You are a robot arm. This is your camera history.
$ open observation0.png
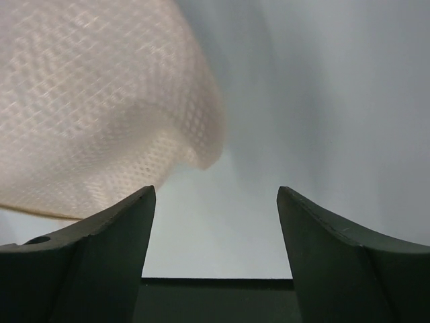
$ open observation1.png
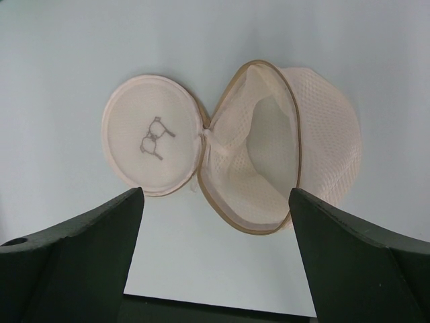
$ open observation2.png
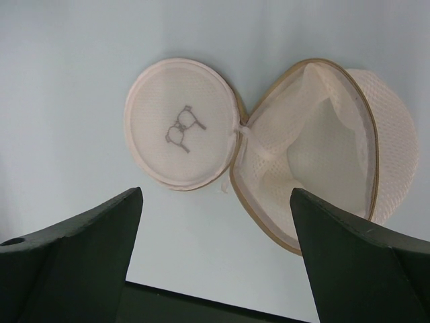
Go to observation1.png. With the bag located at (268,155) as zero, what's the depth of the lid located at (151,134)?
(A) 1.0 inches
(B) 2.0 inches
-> (B) 2.0 inches
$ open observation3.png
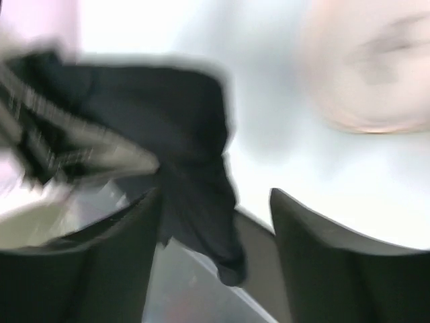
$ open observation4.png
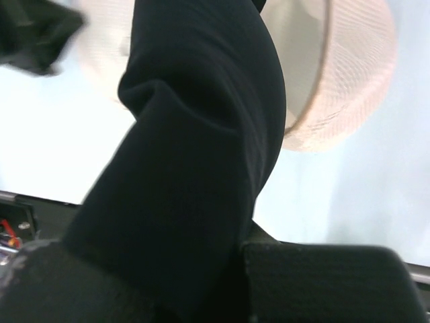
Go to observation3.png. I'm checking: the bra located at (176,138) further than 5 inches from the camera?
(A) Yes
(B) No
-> (A) Yes
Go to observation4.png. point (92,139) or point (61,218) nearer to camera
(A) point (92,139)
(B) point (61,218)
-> (A) point (92,139)
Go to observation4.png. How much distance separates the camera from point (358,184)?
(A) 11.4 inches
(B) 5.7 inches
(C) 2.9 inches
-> (A) 11.4 inches
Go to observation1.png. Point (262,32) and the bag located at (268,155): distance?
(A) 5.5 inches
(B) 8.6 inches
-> (A) 5.5 inches
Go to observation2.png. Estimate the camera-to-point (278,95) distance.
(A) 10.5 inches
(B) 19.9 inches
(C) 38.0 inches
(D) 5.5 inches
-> (A) 10.5 inches
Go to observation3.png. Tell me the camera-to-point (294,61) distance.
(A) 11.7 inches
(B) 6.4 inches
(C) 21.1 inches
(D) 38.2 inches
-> (A) 11.7 inches
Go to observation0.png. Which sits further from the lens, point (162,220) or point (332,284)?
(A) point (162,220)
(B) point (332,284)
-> (A) point (162,220)
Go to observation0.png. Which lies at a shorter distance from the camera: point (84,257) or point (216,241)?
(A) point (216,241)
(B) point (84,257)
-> (B) point (84,257)
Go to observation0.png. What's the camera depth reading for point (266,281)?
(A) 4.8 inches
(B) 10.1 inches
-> (B) 10.1 inches
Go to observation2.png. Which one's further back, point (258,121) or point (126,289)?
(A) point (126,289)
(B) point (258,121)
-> (A) point (126,289)
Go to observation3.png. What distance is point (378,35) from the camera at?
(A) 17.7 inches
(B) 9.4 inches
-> (B) 9.4 inches
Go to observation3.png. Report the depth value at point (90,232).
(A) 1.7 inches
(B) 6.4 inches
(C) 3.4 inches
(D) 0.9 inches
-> (C) 3.4 inches
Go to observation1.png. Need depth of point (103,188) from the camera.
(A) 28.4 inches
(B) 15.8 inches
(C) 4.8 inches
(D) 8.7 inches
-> (B) 15.8 inches
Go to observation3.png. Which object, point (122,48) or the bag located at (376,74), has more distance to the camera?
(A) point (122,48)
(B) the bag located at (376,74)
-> (A) point (122,48)
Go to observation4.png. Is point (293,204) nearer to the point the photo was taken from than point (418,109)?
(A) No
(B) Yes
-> (A) No
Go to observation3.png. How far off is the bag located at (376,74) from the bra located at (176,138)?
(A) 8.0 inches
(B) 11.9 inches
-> (A) 8.0 inches
